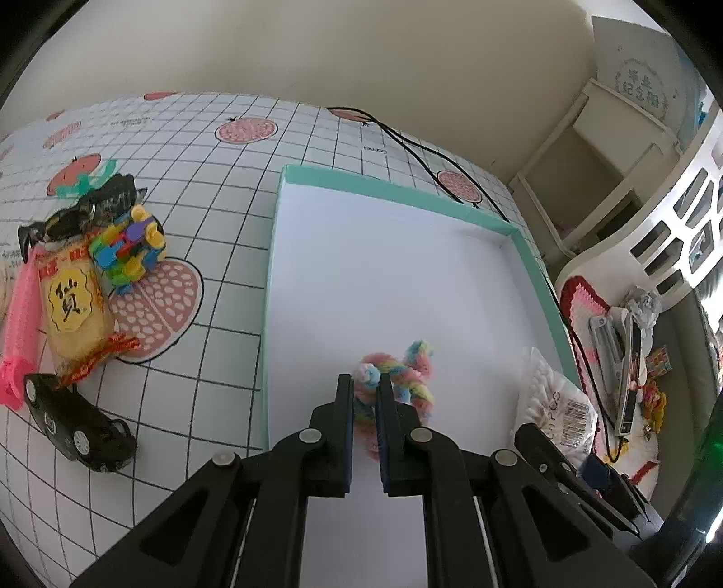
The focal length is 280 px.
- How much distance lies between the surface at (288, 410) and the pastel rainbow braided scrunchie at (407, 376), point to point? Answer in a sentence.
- My estimate is 5.7 cm.
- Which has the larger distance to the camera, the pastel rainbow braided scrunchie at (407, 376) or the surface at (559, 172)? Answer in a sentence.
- That would be the surface at (559, 172).
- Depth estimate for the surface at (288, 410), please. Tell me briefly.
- About 12.3 cm.
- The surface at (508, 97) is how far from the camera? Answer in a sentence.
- I'd estimate 31.1 cm.
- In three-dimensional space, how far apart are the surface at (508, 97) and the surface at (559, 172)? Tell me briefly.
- ~18.6 cm
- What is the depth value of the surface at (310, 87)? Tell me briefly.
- Roughly 33.2 cm.
